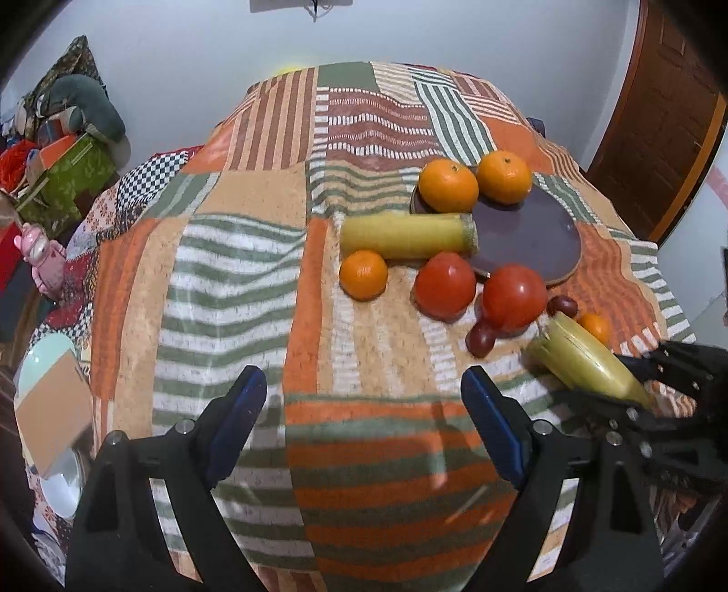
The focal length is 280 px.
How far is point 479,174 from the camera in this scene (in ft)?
0.909

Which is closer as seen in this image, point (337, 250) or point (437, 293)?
point (437, 293)

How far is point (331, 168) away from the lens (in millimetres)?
314

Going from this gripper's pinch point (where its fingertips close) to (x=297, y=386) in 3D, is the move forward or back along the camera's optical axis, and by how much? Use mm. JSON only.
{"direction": "forward", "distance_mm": 22}

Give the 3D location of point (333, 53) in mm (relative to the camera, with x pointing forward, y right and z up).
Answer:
(856, -133, 1020)

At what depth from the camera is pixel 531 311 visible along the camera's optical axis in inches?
6.59

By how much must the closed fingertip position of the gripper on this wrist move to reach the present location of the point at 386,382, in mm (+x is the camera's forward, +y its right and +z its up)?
(35, 14, -19)

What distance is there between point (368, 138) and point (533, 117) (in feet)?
5.252

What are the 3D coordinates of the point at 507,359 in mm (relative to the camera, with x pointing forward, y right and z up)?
(178, 102, -47)

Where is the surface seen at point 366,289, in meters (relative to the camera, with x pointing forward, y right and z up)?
(0.209, 0.001, 0.003)

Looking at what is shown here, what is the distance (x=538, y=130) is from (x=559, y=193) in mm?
1233

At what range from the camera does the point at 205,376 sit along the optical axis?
17.4 centimetres

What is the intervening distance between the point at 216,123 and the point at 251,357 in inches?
51.29

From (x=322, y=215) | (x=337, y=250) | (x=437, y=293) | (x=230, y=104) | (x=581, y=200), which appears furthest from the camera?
(x=230, y=104)

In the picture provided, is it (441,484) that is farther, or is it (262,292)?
(262,292)

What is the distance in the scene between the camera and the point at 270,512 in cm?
11.3

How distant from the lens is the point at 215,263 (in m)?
0.214

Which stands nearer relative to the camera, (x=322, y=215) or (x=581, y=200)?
(x=322, y=215)

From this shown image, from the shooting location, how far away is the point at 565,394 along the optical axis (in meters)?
0.152

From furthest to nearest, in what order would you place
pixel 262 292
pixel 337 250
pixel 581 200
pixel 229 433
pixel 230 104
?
pixel 230 104 > pixel 581 200 > pixel 337 250 > pixel 262 292 > pixel 229 433

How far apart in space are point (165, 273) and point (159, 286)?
1.3 centimetres

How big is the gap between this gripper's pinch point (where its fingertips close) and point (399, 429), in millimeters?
44

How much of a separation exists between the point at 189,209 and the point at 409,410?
0.863 ft

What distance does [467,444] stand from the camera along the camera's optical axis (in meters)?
0.131

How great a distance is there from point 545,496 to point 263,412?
14.7 centimetres

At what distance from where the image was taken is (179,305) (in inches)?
7.30

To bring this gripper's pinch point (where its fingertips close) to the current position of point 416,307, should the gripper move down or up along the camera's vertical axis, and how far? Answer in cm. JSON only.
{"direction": "up", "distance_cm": 2.4}
